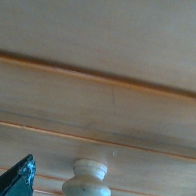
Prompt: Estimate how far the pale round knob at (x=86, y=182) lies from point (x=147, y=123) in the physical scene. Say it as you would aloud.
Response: five centimetres

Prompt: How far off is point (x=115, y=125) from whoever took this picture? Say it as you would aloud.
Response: eight centimetres

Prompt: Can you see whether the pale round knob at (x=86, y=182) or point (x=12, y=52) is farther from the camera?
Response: the pale round knob at (x=86, y=182)

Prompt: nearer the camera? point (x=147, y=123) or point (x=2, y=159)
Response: point (x=147, y=123)

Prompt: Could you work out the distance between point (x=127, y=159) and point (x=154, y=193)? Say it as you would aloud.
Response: six centimetres

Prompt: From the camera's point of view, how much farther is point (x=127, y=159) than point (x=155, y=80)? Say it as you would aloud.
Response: five centimetres

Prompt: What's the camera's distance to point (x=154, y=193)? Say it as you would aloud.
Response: fourteen centimetres

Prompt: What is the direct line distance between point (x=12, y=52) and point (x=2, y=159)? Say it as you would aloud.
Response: nine centimetres

